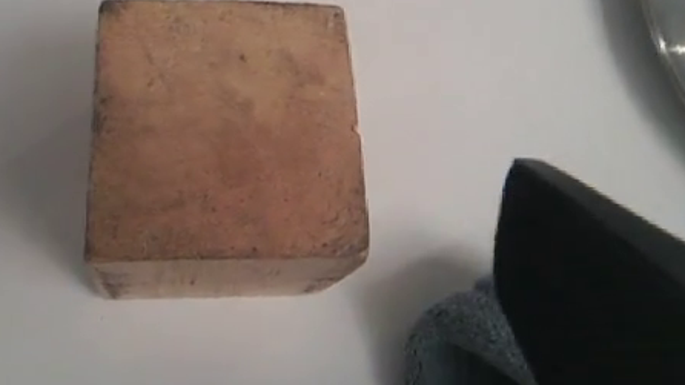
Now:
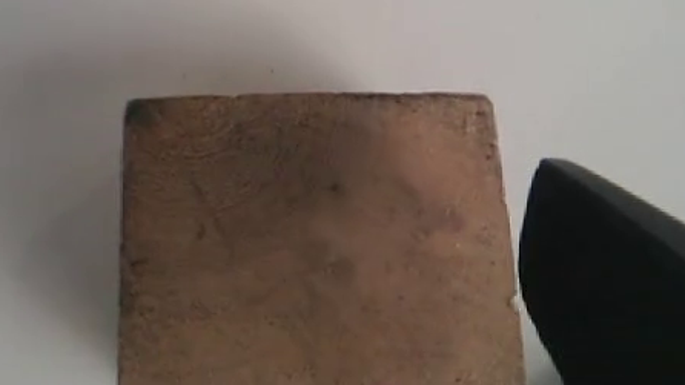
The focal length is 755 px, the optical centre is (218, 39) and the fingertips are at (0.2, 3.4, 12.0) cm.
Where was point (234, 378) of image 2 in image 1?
[171, 172]
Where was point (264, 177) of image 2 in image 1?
[194, 49]
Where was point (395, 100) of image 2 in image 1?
[282, 6]
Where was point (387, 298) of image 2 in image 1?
[274, 124]
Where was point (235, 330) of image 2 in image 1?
[173, 142]
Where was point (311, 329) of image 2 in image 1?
[223, 142]
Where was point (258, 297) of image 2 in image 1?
[189, 122]
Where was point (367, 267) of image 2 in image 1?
[262, 105]
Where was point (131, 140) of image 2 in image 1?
[103, 24]
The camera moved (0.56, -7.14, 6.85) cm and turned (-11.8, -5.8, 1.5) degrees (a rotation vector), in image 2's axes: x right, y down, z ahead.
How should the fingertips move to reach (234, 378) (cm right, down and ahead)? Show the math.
In image 1: (171, 172)
Lens distortion: small
Without the rotation = (171, 172) rotated by (11.8, 5.8, -1.5) degrees = (249, 15)
Shift in y = 15 - 378 = -363 px
Pixels from centre = 15 - 39 = -24 px
Depth = (focal length * move down - pixels from centre * move ahead) / shift = (755 * (-7.14) - (-24) * 6.85) / (-363) = (-5390.7 - (-164.4)) / (-363) = -5226.3 / (-363) = 14.4 cm
Right of the camera = (x - centre x) * depth / focal length = (234 - 218) * 14.4 / 755 = 0.3 cm
Down from the camera = (y - centre y) * depth / focal length = (378 - 39) * 14.4 / 755 = 6.5 cm
From the fingertips = (right, down, depth) - fingertips = (0.3, 6.5, 14.4) - (0.2, 3.4, 12.0) = (0.1, 3.1, 2.4) cm
If I closed now, would that point be between the fingertips? no
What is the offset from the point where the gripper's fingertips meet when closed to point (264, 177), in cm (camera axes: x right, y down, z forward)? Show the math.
In image 1: (194, 49)
Lens distortion: small
Without the rotation = (194, 49) rotated by (11.8, 5.8, -1.5) degrees = (269, -109)
Shift in y = -109 - 177 = -286 px
Pixels from centre = -109 - 39 = -148 px
Depth = (focal length * move down - pixels from centre * move ahead) / shift = (755 * (-7.14) - (-148) * 6.85) / (-286) = (-5390.7 - (-1013.8)) / (-286) = -4376.9 / (-286) = 15.3 cm
Right of the camera = (x - centre x) * depth / focal length = (264 - 218) * 15.3 / 755 = 0.9 cm
Down from the camera = (y - centre y) * depth / focal length = (177 - 39) * 15.3 / 755 = 2.8 cm
From the fingertips = (right, down, depth) - fingertips = (0.9, 2.8, 15.3) - (0.2, 3.4, 12.0) = (0.7, -0.6, 3.3) cm
If I closed now, would that point be between the fingertips? no
